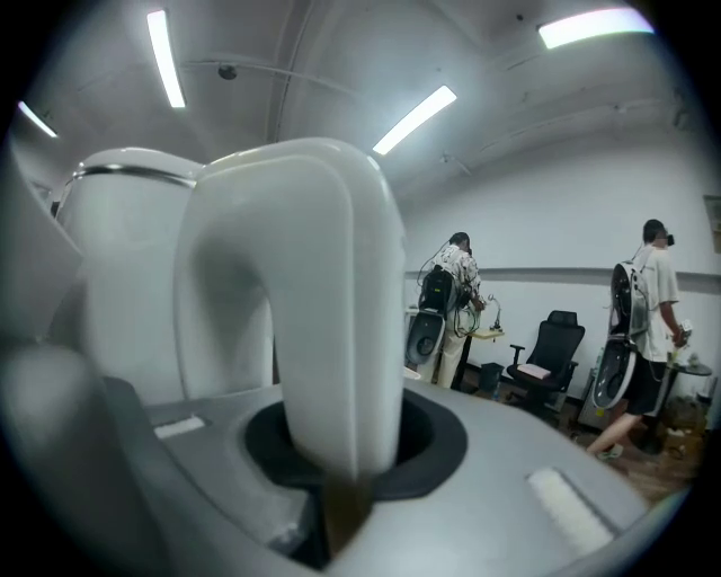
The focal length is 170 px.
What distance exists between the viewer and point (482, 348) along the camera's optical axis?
6.410 feet

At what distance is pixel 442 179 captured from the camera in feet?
8.172

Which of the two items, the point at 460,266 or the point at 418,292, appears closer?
the point at 460,266

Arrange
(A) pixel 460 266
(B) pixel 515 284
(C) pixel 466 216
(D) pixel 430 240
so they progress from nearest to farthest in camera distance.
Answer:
(A) pixel 460 266, (B) pixel 515 284, (C) pixel 466 216, (D) pixel 430 240

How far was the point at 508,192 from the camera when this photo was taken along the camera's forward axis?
162.6 cm

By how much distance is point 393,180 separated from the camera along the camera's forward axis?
3037mm

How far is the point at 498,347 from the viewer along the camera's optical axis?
5.810ft

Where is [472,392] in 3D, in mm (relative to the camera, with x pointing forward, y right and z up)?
(1573, 1241, -1171)

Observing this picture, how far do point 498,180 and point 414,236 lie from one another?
173.4cm

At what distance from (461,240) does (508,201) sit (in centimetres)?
120.9

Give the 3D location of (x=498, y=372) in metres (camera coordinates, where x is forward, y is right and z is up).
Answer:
(1.539, 1.547, -0.946)

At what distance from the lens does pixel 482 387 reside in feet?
5.231

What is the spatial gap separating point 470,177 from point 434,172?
590 millimetres

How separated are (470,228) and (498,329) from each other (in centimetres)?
146.5

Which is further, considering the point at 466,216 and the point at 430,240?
the point at 430,240

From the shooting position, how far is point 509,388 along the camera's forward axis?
4.988 ft

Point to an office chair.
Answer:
[545,344]

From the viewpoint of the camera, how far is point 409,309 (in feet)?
9.245
